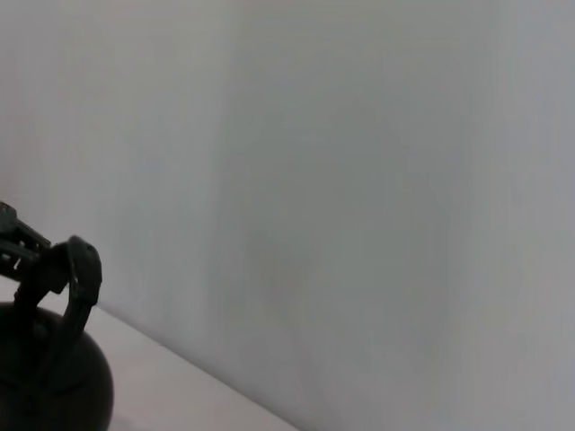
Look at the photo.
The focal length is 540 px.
Euclidean the point at <135, 311>–the plain pale wall seen at <359, 180>: 36.1 centimetres
viewer distance to the plain pale wall seen at <359, 180>: 41.5 centimetres
farther item, the point at <556, 255> vs the point at <300, 352>: The point at <300, 352>
3D dist the point at <544, 417> to the point at <556, 255>: 10.5 centimetres
the point at <257, 366> depth: 51.7 centimetres
farther one between the point at <367, 294> and the point at <544, 417>: The point at <367, 294>
estimated depth of the point at <135, 311>: 64.7 centimetres
the point at <254, 28> depth value: 46.5 centimetres
